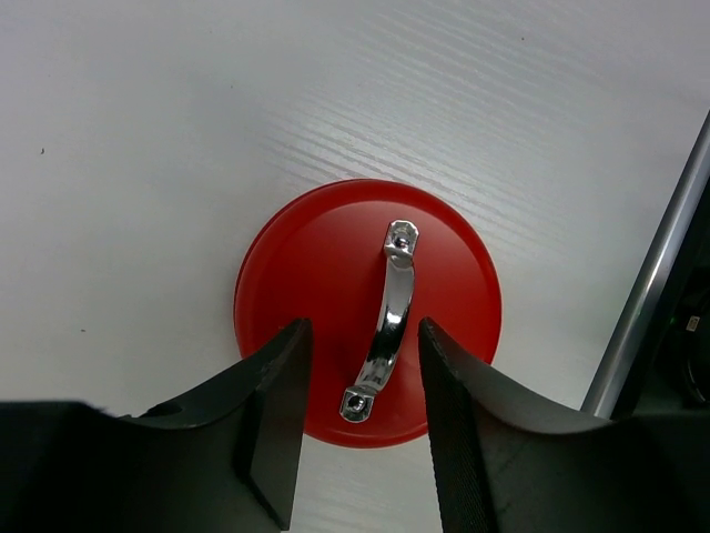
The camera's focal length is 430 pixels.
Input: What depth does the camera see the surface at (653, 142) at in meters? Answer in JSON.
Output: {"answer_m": 0.199}
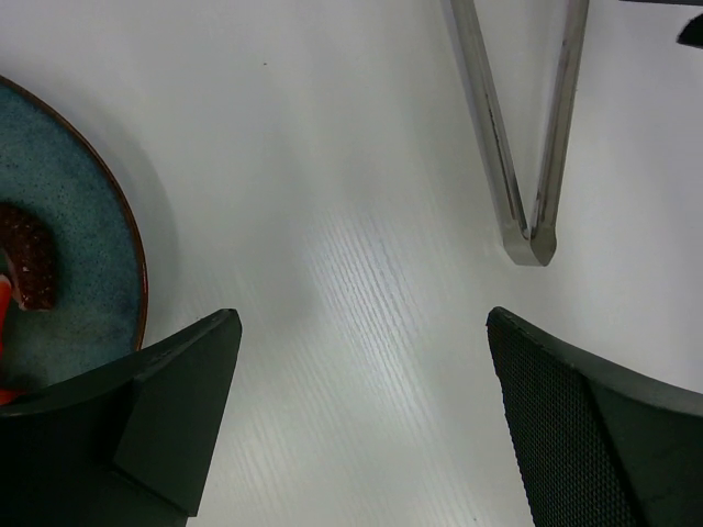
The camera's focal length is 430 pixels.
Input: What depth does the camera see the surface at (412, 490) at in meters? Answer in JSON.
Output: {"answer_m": 0.264}
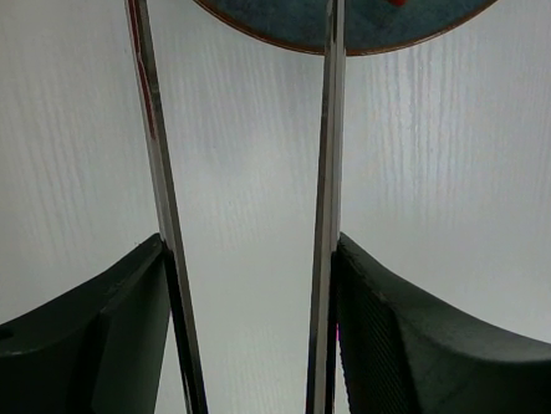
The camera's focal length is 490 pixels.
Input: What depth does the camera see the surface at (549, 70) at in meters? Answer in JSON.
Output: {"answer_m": 0.261}
